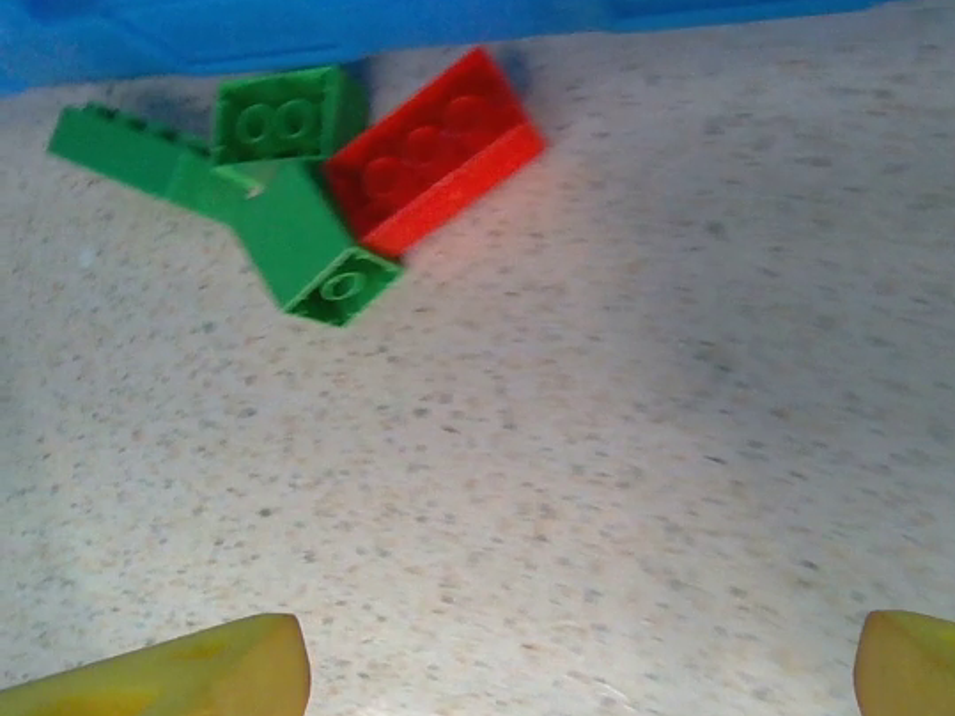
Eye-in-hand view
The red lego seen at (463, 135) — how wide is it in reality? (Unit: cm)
Approximately 3.6 cm.
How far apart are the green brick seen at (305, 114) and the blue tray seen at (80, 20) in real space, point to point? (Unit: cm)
Approximately 7.1 cm.
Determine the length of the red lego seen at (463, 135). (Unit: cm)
Approximately 6.5 cm.
